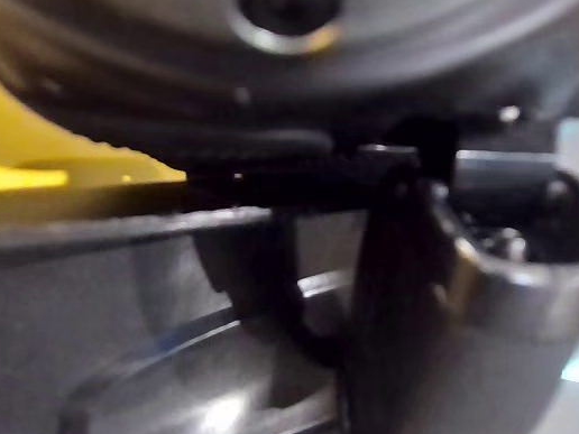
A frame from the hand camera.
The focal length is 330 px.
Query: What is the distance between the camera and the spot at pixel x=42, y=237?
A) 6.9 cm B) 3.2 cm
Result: A)
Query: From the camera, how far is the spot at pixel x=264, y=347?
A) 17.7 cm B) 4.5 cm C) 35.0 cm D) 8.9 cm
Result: D)
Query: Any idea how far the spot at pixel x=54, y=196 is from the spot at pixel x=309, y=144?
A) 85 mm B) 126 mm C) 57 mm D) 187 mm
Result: C)
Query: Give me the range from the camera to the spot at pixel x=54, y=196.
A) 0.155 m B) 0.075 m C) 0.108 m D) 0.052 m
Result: B)
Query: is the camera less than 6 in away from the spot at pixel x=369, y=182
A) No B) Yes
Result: B)
